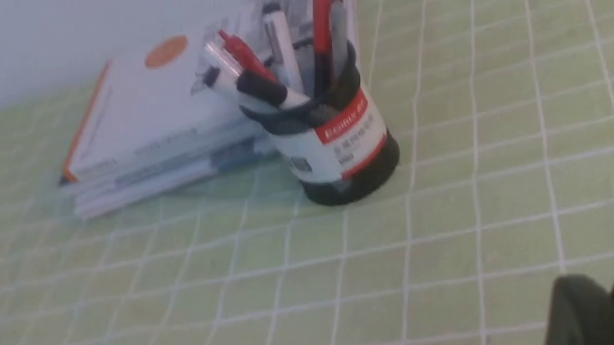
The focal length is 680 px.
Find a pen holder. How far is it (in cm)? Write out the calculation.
Position in the image: (335, 141)
Edges: (286, 161), (376, 108)
Size in pixels = √((376 - 286)² + (161 - 108)²) = 104 px
Actual size ≈ 7.5 cm
Depth = focal length · actual size / size in pixels = 680 · 7.5 / 104 = 49.0 cm
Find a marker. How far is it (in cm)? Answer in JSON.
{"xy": [274, 19], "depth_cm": 49.0}
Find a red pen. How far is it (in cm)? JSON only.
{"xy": [235, 43], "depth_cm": 46.5}
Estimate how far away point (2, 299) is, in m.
0.626
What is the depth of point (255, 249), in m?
0.523
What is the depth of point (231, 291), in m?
0.503
